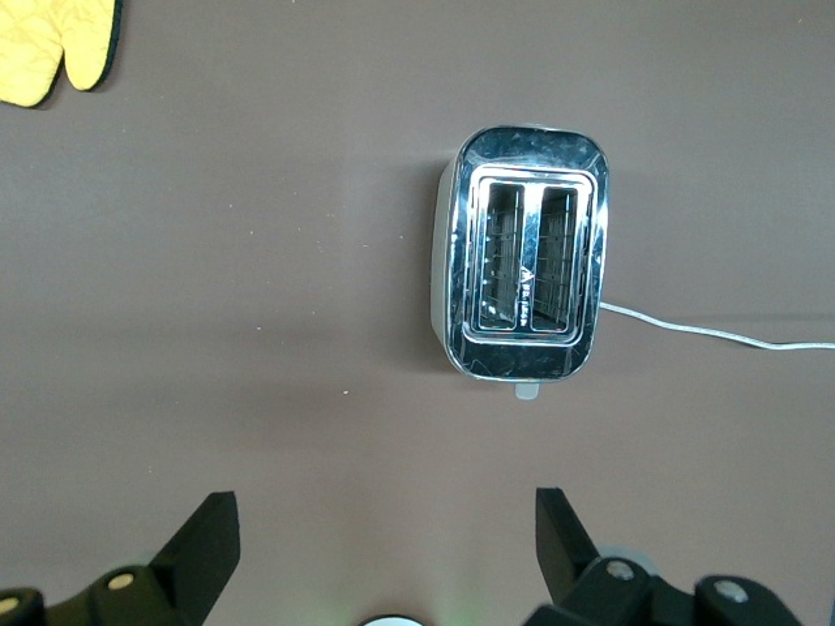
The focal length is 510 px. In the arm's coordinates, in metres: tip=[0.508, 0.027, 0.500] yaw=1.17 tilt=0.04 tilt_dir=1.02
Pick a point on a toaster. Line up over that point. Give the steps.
Toaster: pixel (526, 269)
Going straight down, the gripper lands at: (392, 313)
Error right in the picture ~ 0.130 m
Error up in the picture ~ 0.063 m
Picture right, in the arm's axes = (cos(yaw), sin(yaw)) = (cos(1.17), sin(1.17)) = (0.390, 0.921)
Picture up, in the arm's axes = (-sin(yaw), cos(yaw)) = (-0.921, 0.390)
Move = error right * picture right + error up * picture up = 0.130 * (0.390, 0.921) + 0.063 * (-0.921, 0.390) = (-0.007, 0.144) m
Target = tip + move = (0.508, 0.027) + (-0.007, 0.144) = (0.501, 0.171) m
Length of the move = sqrt((-0.007)**2 + 0.144**2) = 0.144 m
Lined up to begin with (within 0.02 m)? 0.144 >= 0.02, so no
